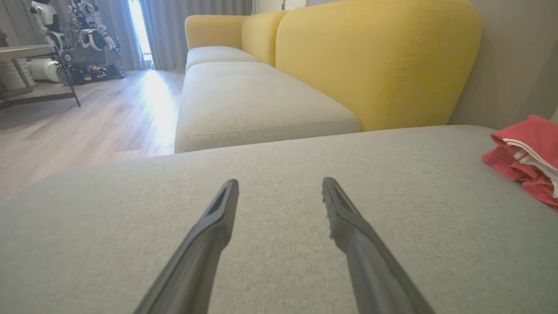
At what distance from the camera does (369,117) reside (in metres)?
0.692

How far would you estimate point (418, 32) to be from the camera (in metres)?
0.530

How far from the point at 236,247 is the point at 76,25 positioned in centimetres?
354.2

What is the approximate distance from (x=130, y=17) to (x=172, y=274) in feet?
12.659

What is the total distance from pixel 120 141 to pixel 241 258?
1.346 m

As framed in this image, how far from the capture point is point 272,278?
0.184m

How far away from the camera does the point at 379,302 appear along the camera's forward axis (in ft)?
0.177

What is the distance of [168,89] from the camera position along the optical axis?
2187 millimetres

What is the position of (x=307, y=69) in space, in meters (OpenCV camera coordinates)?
(0.141, -0.479, 1.046)

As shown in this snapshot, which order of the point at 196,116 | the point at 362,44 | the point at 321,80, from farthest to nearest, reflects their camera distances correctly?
the point at 321,80, the point at 362,44, the point at 196,116

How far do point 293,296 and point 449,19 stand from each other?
737 millimetres

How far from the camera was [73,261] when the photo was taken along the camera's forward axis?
0.194 m

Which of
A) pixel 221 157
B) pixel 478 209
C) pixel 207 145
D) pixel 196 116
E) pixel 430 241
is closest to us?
pixel 430 241

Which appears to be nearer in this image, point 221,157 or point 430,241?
point 430,241

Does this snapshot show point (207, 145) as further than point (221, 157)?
Yes

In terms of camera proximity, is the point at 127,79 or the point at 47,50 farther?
the point at 127,79

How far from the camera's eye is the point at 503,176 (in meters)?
0.318

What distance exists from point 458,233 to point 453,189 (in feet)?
0.288

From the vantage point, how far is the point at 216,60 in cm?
152.6

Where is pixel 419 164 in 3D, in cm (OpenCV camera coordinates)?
(22.7, -0.3, 33.9)

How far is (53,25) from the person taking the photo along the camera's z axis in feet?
7.493

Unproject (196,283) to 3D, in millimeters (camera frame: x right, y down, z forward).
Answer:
(-24, 34, 61)

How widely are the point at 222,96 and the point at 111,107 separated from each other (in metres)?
1.520
